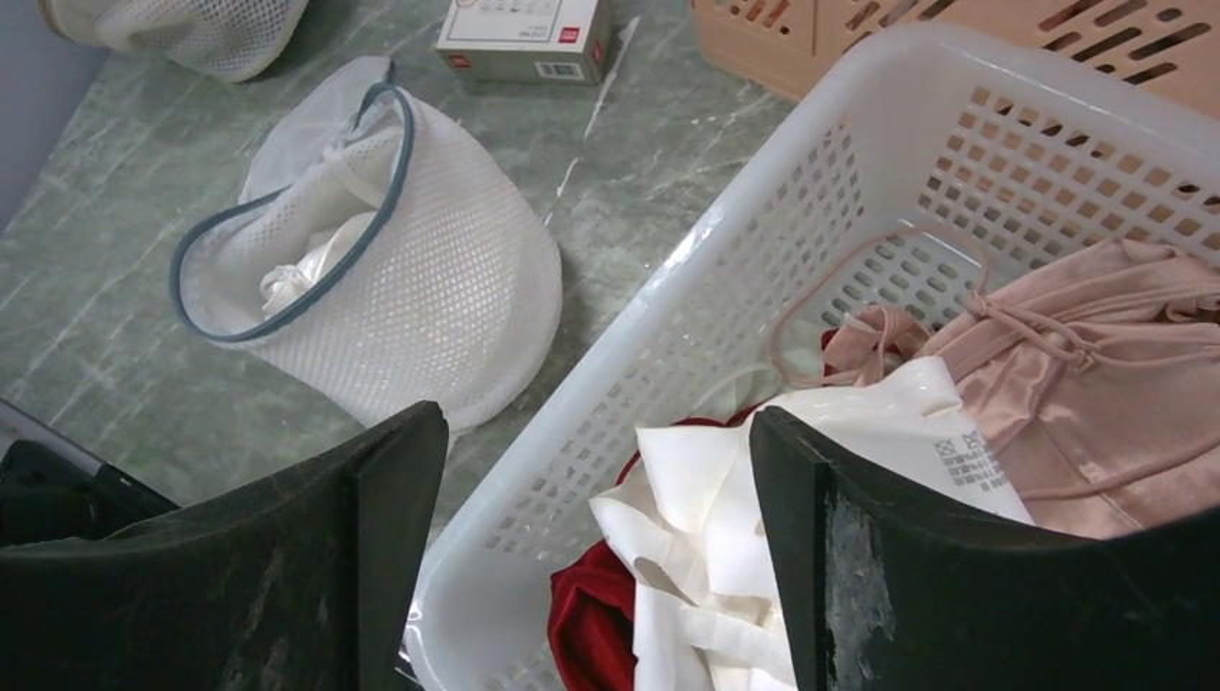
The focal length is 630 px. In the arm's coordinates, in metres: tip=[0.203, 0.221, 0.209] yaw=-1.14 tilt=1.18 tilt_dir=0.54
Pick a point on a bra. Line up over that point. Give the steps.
Bra: at (720, 504)
Spot straight below the gripper: (682, 467)
Gap right in the image ≈ 0.015 m
Gap up in the image ≈ -0.015 m
Image right, in the arm's axes = (cos(yaw), sin(yaw)) = (cos(-1.14), sin(-1.14)) = (0.418, -0.909)
Image up, in the arm's axes = (-sin(yaw), cos(yaw)) = (0.909, 0.418)
Move = gap right * image right + gap up * image up = 0.015 * (0.418, -0.909) + (-0.015) * (0.909, 0.418) = (-0.007, -0.020) m
Goal = tip + move = (0.203, 0.221) + (-0.007, -0.020) = (0.196, 0.201) m
Length of the move = sqrt((-0.007)^2 + (-0.020)^2) = 0.021 m
Lined up before the move (within 0.02 m)? 0.021 >= 0.02, so no
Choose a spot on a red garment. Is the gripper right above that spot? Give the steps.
Red garment: at (597, 621)
Spot straight below the gripper: (682, 467)
Gap right in the image ≈ -0.046 m
Gap up in the image ≈ -0.064 m
Image right, in the arm's axes = (cos(yaw), sin(yaw)) = (cos(-1.14), sin(-1.14)) = (0.418, -0.909)
Image up, in the arm's axes = (-sin(yaw), cos(yaw)) = (0.909, 0.418)
Move = gap right * image right + gap up * image up = -0.046 * (0.418, -0.909) + (-0.064) * (0.909, 0.418) = (-0.077, 0.015) m
Goal = tip + move = (0.203, 0.221) + (-0.077, 0.015) = (0.126, 0.236) m
Length of the move = sqrt((-0.077)^2 + 0.015^2) = 0.078 m
Lined up (within 0.02 m)? 0.078 >= 0.02, so no
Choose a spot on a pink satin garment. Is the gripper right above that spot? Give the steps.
Pink satin garment: at (1094, 375)
Spot straight below the gripper: (682, 467)
Gap right in the image ≈ 0.173 m
Gap up in the image ≈ 0.039 m
Image right, in the arm's axes = (cos(yaw), sin(yaw)) = (cos(-1.14), sin(-1.14)) = (0.418, -0.909)
Image up, in the arm's axes = (-sin(yaw), cos(yaw)) = (0.909, 0.418)
Move = gap right * image right + gap up * image up = 0.173 * (0.418, -0.909) + 0.039 * (0.909, 0.418) = (0.108, -0.141) m
Goal = tip + move = (0.203, 0.221) + (0.108, -0.141) = (0.311, 0.080) m
Length of the move = sqrt(0.108^2 + (-0.141)^2) = 0.178 m
Lined up (within 0.02 m)? 0.178 >= 0.02, so no
